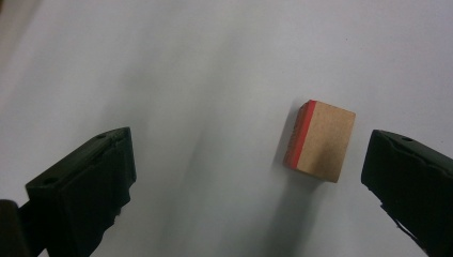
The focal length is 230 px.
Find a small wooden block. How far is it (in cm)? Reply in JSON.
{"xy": [321, 141], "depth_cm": 10.9}
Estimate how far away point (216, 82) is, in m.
0.131
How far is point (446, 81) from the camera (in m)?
0.122
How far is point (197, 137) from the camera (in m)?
0.127
